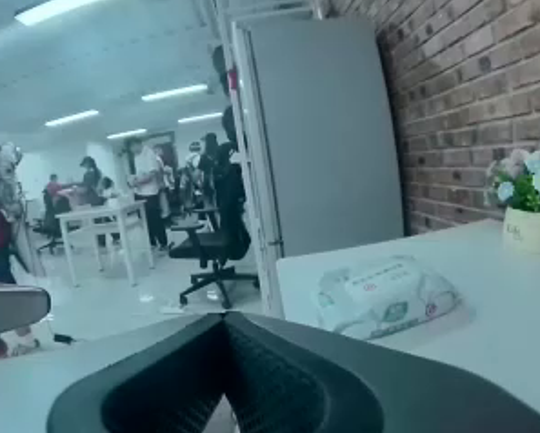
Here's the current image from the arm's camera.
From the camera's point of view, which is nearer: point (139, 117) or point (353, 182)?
point (353, 182)
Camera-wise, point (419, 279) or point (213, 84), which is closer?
point (419, 279)
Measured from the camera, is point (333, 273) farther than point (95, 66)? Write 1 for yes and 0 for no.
0
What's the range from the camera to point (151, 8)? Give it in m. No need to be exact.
2.2 m
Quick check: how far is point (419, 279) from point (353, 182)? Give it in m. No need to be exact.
0.7 m
